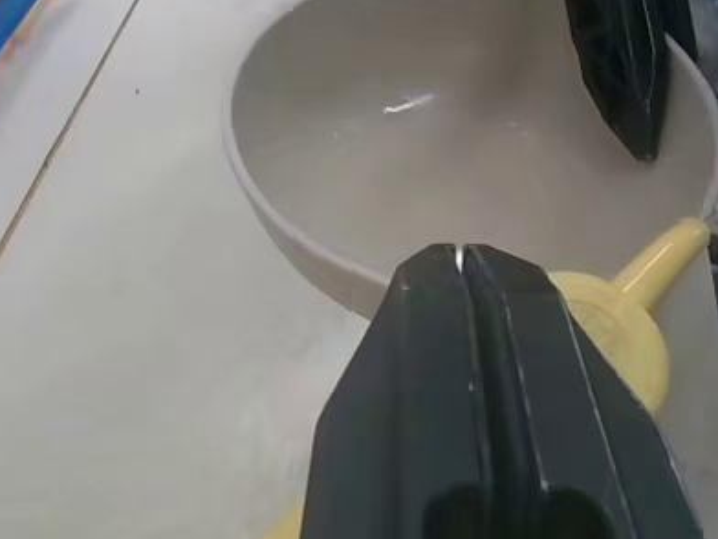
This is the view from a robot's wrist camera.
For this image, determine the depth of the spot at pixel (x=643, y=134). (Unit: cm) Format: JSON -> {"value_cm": 21.2}
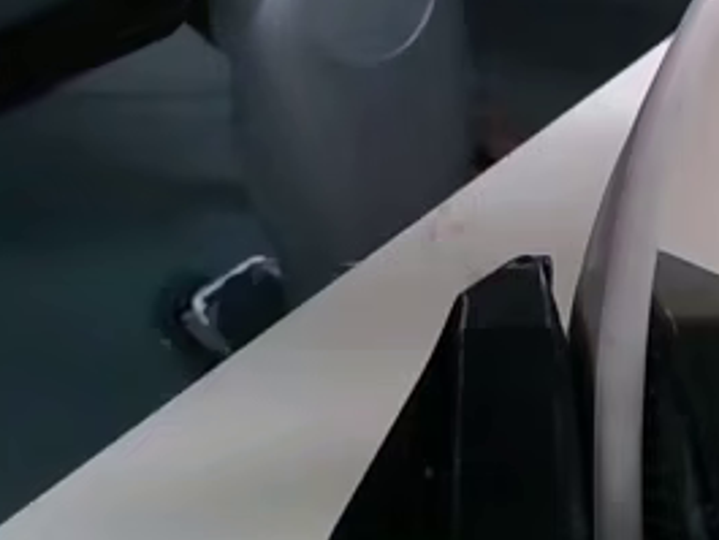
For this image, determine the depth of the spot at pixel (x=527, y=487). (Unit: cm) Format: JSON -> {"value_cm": 6.4}
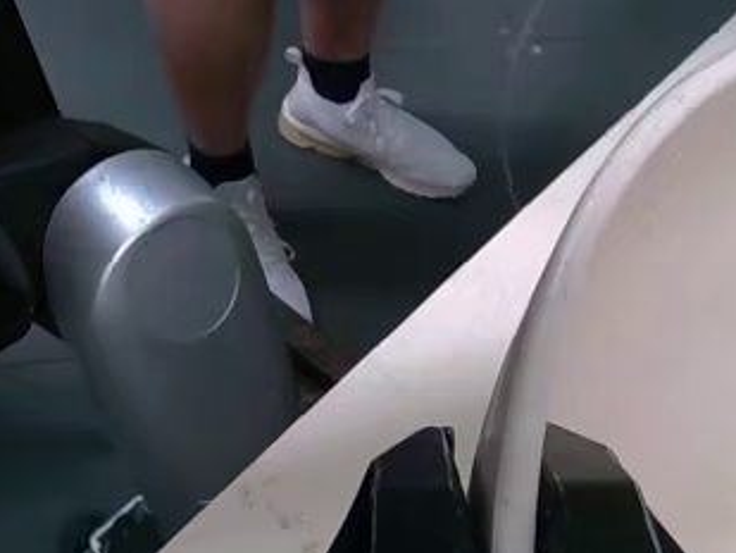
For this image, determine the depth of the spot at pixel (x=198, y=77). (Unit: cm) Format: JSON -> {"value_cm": 91.5}
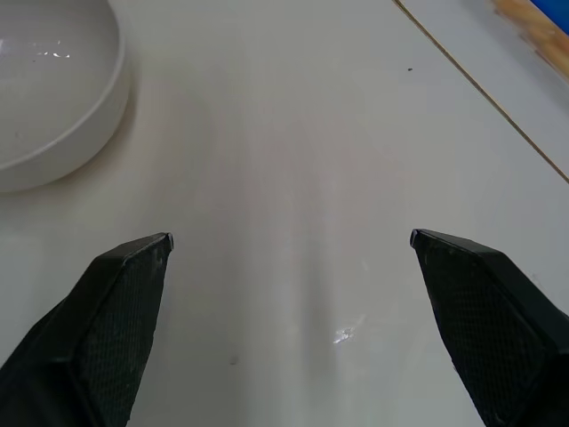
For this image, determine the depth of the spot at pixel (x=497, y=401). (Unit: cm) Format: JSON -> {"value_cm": 6.7}
